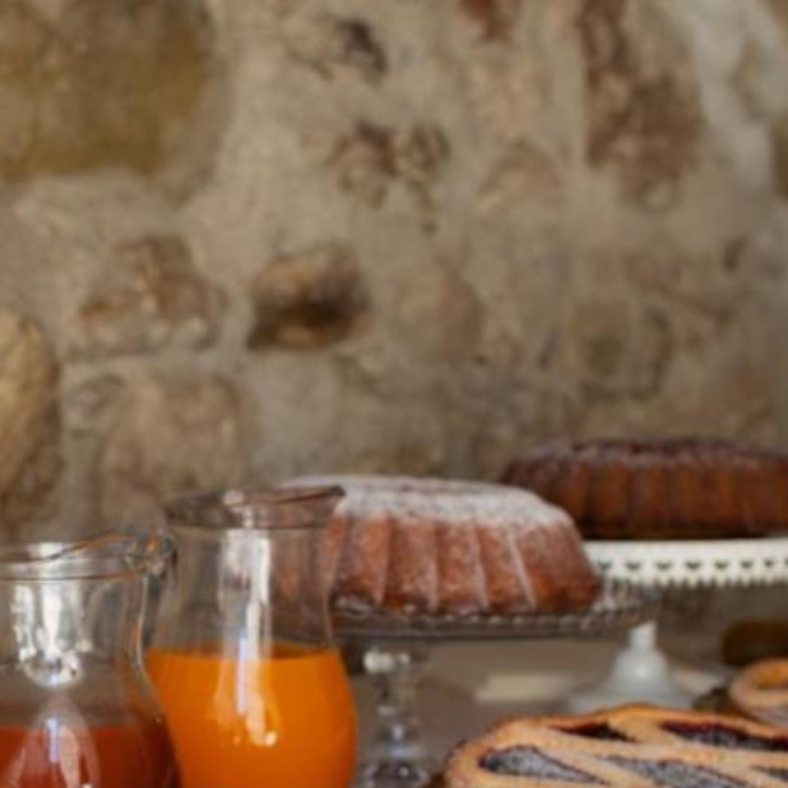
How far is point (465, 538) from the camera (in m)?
1.318
